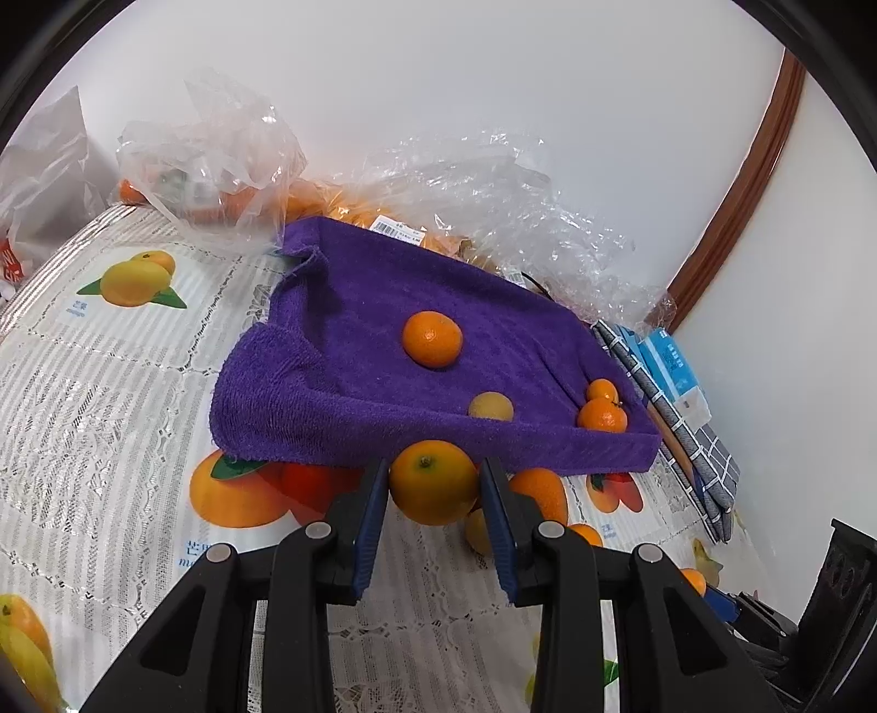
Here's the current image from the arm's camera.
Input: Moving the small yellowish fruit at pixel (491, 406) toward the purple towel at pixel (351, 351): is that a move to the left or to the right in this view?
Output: left
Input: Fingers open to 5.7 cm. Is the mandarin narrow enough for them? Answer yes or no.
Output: yes
